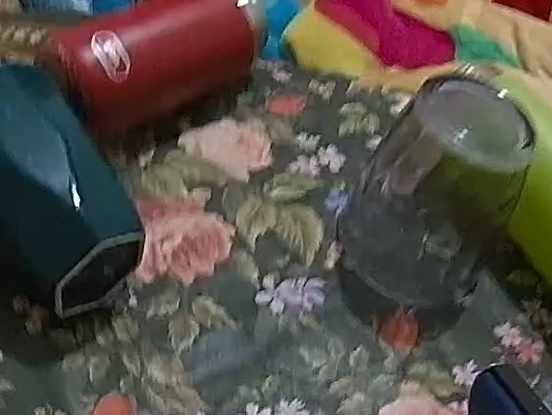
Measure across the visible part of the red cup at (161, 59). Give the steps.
Real size ≈ 5.9 cm
Edges: (133, 7), (187, 107)
Size in pixels = √((187 - 133)² + (107 - 7)²) = 114 px
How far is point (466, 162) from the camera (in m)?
0.206
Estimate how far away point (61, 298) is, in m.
0.207
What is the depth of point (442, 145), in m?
0.210
